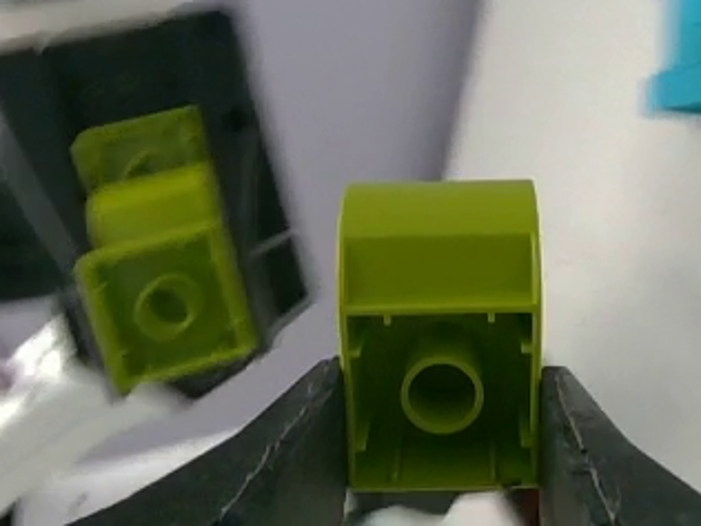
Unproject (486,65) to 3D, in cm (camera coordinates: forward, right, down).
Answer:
(71.0, 11.3, -16.2)

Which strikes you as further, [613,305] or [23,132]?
[613,305]

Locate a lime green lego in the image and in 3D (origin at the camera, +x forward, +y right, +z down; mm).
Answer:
(440, 329), at (144, 15, 11)

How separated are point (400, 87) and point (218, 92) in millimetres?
522

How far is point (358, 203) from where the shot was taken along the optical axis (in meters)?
0.147

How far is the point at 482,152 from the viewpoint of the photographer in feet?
2.357

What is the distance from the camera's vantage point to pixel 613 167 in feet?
1.739

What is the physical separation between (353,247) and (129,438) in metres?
0.747

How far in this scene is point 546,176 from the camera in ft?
2.016

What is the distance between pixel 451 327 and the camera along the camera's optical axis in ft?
0.473

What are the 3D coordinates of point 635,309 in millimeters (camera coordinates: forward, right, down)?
(506, 171, 28)

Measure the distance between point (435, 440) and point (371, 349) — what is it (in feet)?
0.064

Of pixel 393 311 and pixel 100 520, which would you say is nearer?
pixel 100 520

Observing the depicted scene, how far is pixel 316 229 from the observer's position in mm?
831

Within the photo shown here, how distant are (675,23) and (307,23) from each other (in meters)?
0.379

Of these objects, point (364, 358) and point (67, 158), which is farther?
point (67, 158)

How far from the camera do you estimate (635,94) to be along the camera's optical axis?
0.509 meters

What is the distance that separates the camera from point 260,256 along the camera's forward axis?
285 mm
